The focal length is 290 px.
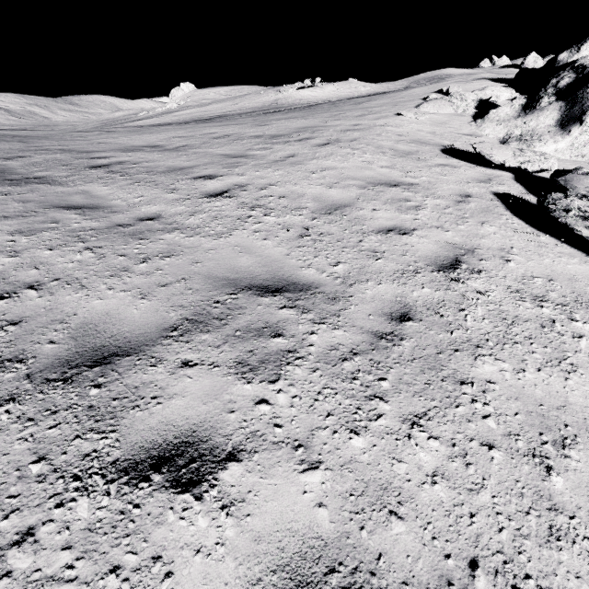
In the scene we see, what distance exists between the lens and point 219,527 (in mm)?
1501

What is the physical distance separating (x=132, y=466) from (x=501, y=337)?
3208 millimetres

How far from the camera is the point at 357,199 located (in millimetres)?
5414

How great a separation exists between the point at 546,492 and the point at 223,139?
10948 mm

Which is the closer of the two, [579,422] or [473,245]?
[579,422]

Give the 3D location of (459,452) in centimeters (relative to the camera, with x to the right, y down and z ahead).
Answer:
(107, 102, 191)

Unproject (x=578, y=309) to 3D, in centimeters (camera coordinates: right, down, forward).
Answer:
(320, 17, 332)

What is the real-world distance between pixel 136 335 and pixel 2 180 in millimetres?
6574

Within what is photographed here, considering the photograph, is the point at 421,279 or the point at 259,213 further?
the point at 259,213

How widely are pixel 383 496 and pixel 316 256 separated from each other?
2.80 m

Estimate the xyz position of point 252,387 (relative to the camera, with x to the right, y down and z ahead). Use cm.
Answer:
(-31, 69, 219)

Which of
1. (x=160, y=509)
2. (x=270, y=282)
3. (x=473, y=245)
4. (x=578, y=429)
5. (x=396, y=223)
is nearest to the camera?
(x=160, y=509)

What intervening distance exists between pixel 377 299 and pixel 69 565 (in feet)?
9.67

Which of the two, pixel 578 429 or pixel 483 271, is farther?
pixel 483 271

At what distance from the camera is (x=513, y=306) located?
3.23 m

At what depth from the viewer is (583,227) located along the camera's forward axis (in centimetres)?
424

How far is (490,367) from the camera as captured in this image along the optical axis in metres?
2.52

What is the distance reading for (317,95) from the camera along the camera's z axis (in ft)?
132

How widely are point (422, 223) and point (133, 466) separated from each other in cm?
482

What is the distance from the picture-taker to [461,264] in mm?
3812

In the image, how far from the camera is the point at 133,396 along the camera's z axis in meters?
2.07

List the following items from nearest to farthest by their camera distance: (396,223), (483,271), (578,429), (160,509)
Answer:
(160,509)
(578,429)
(483,271)
(396,223)

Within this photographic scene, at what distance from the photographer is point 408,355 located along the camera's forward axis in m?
2.55
